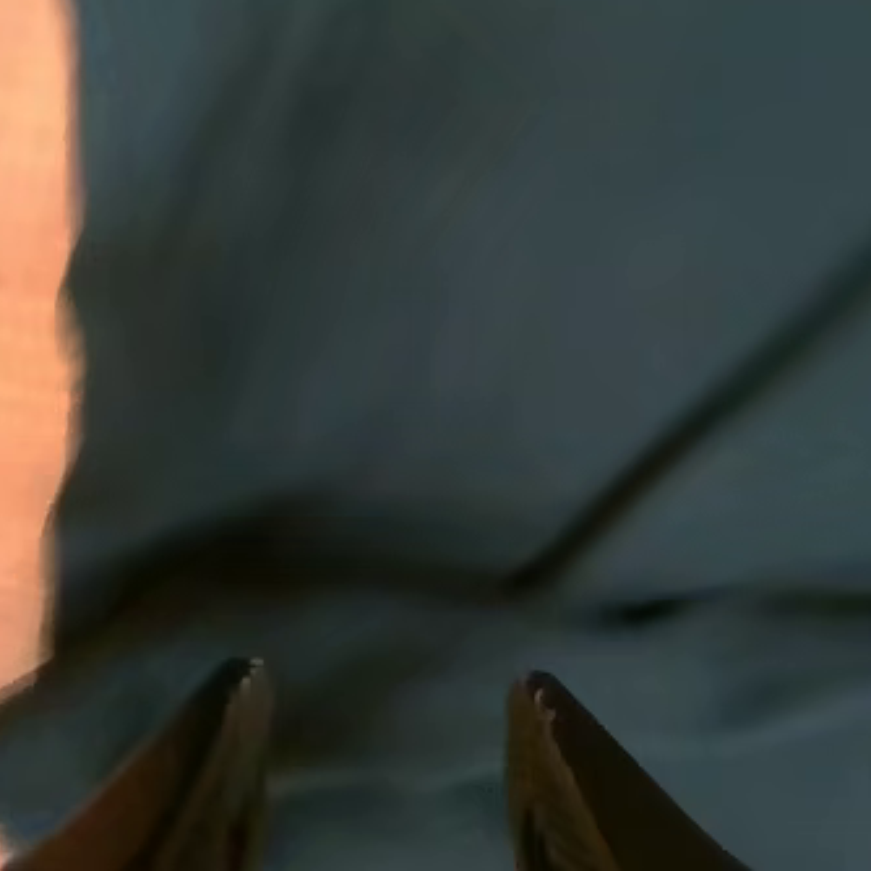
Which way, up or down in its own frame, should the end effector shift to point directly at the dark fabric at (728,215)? Up.
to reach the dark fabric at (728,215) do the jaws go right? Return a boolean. True
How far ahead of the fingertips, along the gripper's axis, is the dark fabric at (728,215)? Roughly 117 millimeters.
